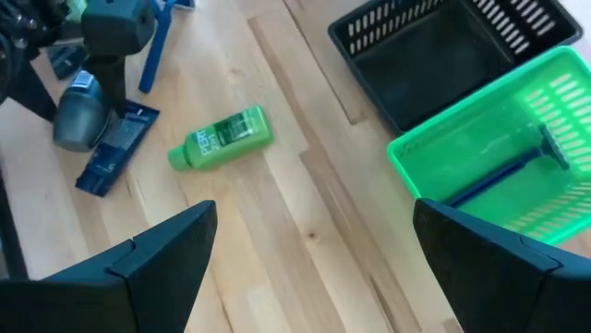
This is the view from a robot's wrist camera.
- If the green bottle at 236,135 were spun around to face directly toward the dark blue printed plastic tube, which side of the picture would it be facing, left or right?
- left
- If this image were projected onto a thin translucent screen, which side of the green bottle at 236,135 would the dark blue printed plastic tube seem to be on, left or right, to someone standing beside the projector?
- left
